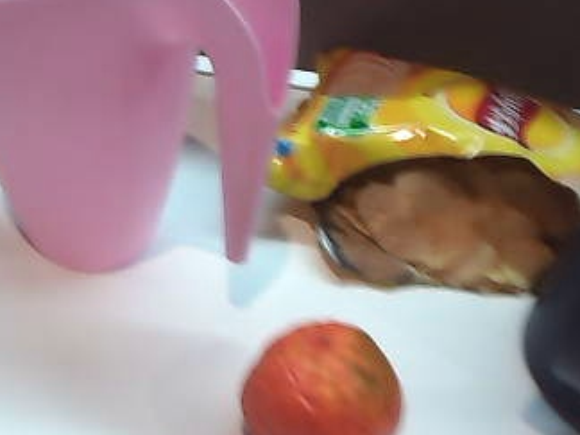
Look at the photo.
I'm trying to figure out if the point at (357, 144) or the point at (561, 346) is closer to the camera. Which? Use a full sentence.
From the camera's viewpoint, the closer of the point at (357, 144) and the point at (561, 346) is the point at (561, 346).

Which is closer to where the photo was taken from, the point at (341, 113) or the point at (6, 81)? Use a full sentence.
Between the point at (341, 113) and the point at (6, 81), the one closer to the camera is the point at (6, 81).

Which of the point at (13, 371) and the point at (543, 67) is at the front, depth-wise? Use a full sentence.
Of the point at (13, 371) and the point at (543, 67), the camera is closer to the point at (13, 371).

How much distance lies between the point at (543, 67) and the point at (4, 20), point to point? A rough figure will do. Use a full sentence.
The estimated distance from the point at (4, 20) to the point at (543, 67) is 38 centimeters.

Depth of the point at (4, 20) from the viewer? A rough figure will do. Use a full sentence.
The z-distance from the camera to the point at (4, 20) is 34 centimeters.

